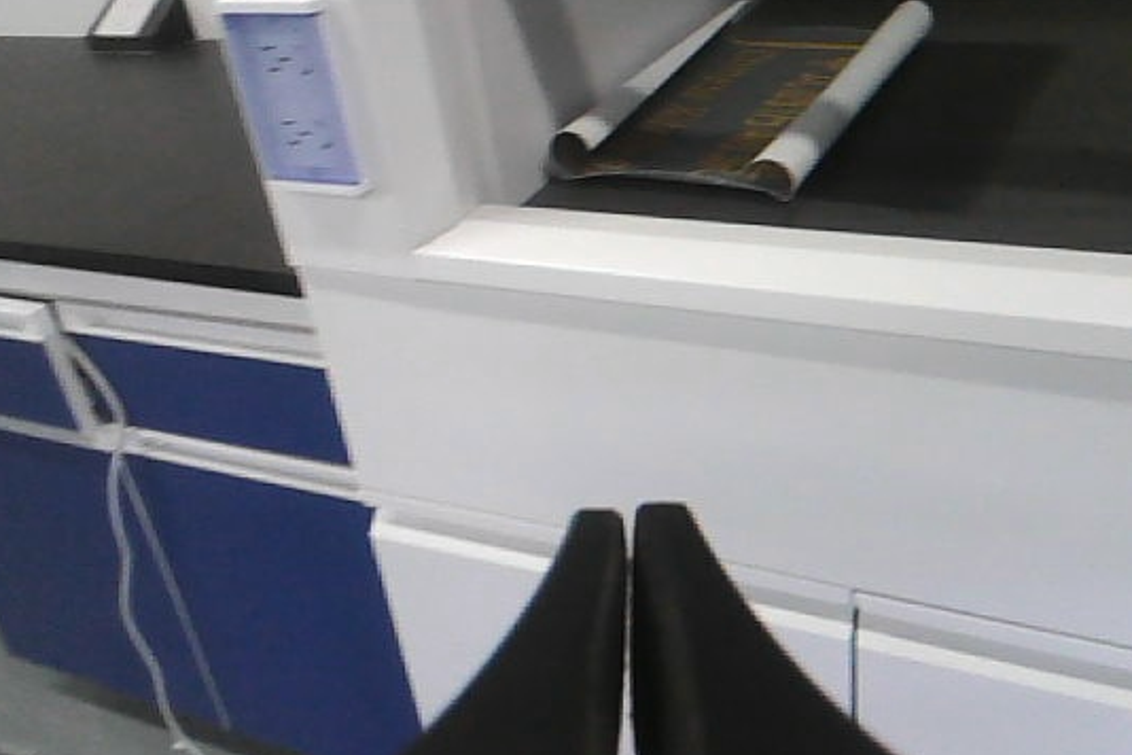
Prompt: Report the longest visible dimension of the socket. Give it in m. Digits only.
Response: 0.107

